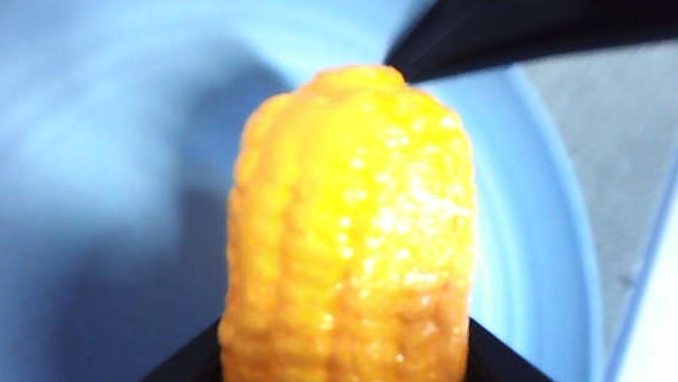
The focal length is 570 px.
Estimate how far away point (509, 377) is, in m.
0.089
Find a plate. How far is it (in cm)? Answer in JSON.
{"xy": [85, 134], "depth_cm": 15.7}
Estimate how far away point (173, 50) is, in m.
0.162
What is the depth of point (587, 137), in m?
0.319
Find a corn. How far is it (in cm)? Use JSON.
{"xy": [354, 261], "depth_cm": 8.1}
